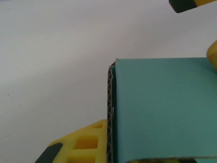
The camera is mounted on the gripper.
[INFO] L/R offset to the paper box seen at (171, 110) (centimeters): right by 2.7
